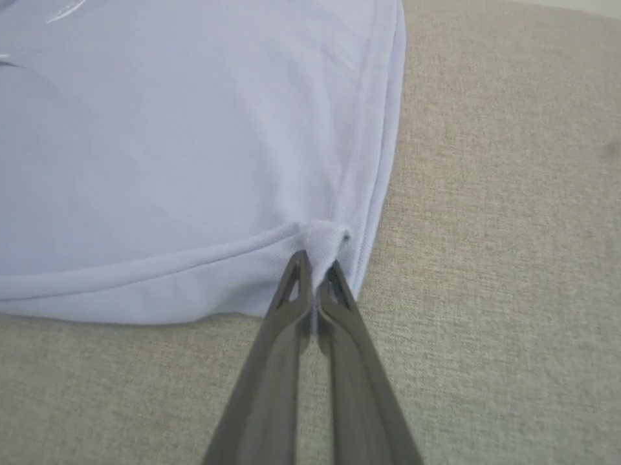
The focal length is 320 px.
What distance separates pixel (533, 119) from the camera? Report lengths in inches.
7.4
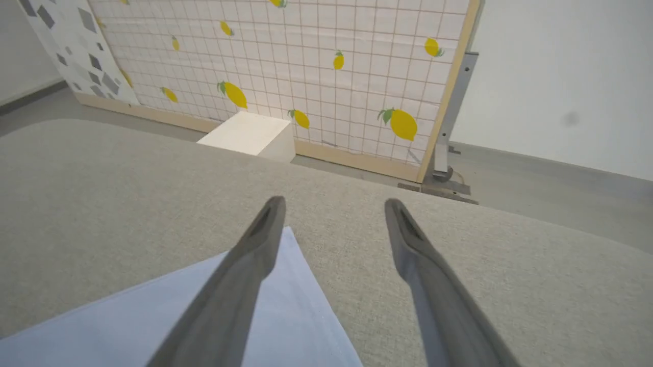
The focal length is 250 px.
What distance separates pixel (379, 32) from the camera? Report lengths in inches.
21.8
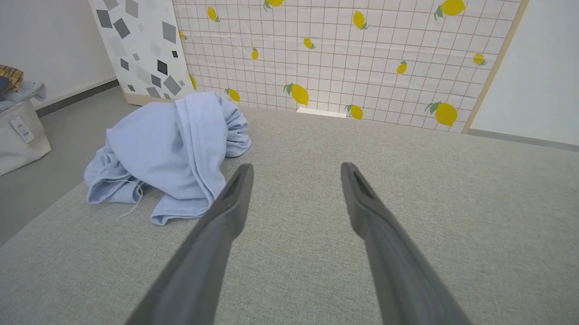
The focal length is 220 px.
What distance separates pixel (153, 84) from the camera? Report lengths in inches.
45.0
